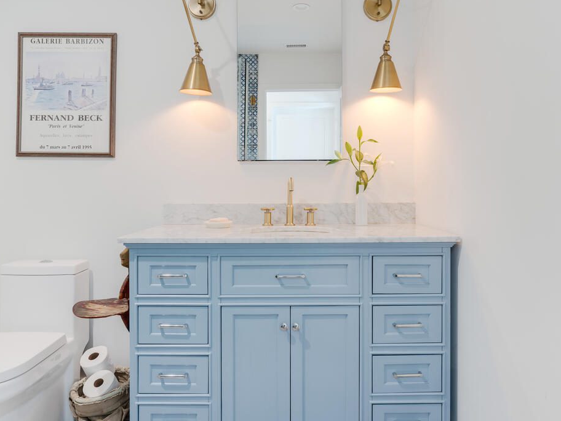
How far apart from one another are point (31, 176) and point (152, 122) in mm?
698

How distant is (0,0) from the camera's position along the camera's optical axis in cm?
238

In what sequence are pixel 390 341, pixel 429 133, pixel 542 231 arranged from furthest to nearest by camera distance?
pixel 429 133, pixel 390 341, pixel 542 231

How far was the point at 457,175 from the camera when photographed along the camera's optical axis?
1763 mm

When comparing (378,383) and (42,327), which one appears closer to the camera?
(378,383)

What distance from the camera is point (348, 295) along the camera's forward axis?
1799mm

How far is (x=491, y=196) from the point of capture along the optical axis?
1.47 metres

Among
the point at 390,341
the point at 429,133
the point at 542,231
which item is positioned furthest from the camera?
the point at 429,133

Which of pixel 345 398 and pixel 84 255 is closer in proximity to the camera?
pixel 345 398

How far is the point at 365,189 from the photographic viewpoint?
233 cm

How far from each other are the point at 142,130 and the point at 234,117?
491 millimetres

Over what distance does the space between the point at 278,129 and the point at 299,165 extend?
0.72 feet

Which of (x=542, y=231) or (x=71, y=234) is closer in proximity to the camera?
(x=542, y=231)

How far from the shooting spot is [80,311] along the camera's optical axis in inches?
79.1

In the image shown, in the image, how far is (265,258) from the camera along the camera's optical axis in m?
1.80

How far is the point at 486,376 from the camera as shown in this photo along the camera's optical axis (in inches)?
60.7

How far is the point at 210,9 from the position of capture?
234 cm

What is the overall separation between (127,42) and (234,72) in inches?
23.1

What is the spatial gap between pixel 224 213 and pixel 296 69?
0.85 meters

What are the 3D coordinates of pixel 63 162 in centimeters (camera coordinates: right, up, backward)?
(-114, 26, -242)

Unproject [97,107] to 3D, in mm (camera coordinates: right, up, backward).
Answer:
(-954, 544, -2388)

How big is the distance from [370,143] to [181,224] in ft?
3.56

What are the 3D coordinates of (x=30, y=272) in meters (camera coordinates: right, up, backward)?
(-1.19, -0.29, -2.23)
